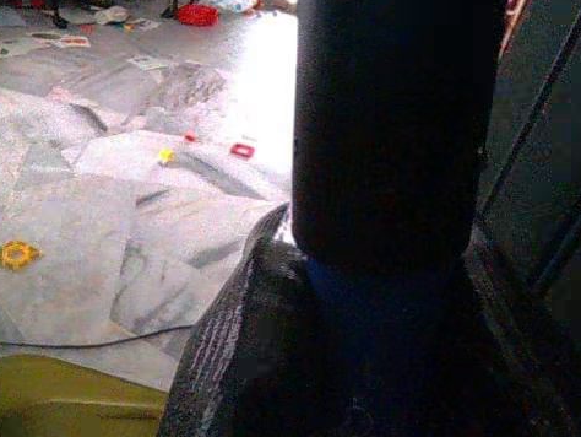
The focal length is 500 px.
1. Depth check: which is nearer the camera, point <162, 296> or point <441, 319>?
Point <441, 319>
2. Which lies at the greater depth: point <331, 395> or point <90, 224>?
Point <90, 224>
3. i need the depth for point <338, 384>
About 70 mm
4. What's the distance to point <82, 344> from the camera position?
About 988 mm
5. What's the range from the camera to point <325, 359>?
About 69 mm
